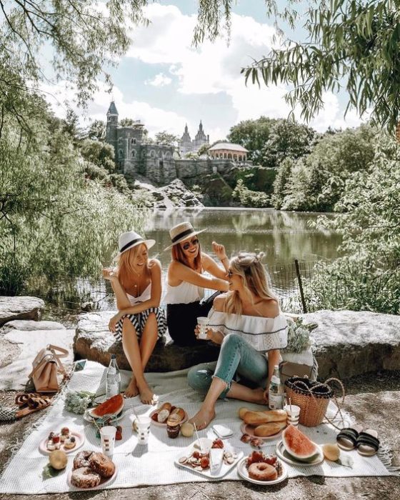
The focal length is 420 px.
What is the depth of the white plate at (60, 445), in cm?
254.7
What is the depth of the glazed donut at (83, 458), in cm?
231.2
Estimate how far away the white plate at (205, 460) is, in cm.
238.3
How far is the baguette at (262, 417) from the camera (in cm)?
271.3
